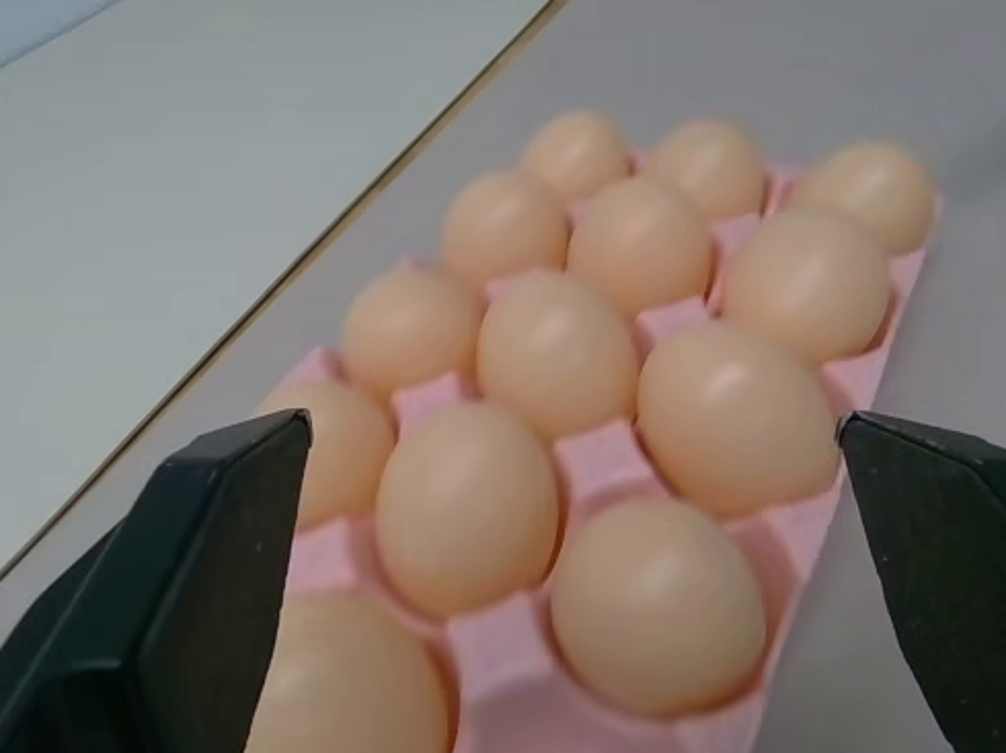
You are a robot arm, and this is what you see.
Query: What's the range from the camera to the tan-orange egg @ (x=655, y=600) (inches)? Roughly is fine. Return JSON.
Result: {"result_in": 5}
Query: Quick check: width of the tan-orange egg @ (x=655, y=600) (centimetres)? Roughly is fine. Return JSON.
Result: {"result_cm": 4}
